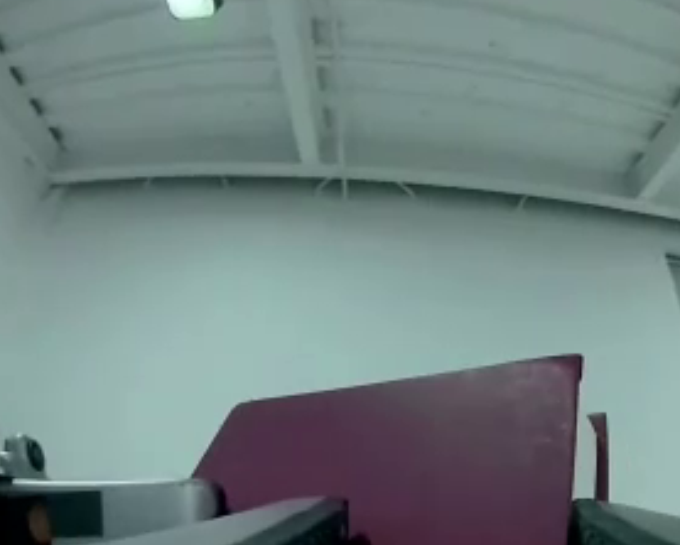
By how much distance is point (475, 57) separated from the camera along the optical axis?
1519 millimetres

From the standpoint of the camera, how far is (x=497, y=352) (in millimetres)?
1593

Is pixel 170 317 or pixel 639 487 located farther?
pixel 170 317

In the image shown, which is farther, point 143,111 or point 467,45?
point 143,111

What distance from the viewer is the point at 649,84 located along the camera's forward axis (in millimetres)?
1296

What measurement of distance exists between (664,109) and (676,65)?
0.891ft

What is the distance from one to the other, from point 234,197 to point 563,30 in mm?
1926

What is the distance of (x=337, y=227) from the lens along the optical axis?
2.070 m

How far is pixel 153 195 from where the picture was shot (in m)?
2.384

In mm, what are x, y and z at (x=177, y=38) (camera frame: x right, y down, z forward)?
(-833, -1119, 1700)

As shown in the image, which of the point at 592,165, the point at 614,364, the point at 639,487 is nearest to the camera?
the point at 639,487

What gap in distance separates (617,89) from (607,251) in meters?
0.926

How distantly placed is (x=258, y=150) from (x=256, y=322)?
3.162ft

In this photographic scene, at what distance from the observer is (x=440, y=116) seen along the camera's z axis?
1.848 m

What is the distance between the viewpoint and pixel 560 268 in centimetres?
176.0

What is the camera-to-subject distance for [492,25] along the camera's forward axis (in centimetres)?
136.8

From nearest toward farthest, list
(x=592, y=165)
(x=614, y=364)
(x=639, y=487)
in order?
1. (x=639, y=487)
2. (x=614, y=364)
3. (x=592, y=165)

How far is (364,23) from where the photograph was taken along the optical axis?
1.514 m

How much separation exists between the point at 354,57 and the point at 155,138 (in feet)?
4.443

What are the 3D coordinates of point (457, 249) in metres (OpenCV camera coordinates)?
(0.618, -0.134, 1.901)

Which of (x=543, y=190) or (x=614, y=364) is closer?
(x=614, y=364)

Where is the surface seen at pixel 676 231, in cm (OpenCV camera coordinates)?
(216.8, -35.0, 177.2)

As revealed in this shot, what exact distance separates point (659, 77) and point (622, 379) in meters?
1.553
